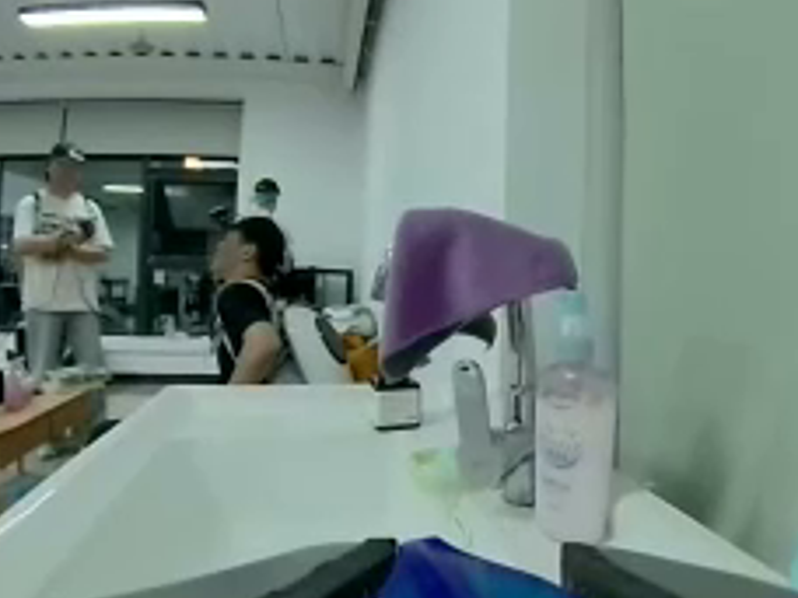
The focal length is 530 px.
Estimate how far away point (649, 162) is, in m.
0.696
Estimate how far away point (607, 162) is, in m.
0.758
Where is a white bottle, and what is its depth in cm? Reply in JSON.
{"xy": [579, 421], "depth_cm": 36.2}
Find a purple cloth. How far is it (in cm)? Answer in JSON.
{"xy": [463, 264], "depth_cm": 43.1}
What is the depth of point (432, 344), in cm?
44.8
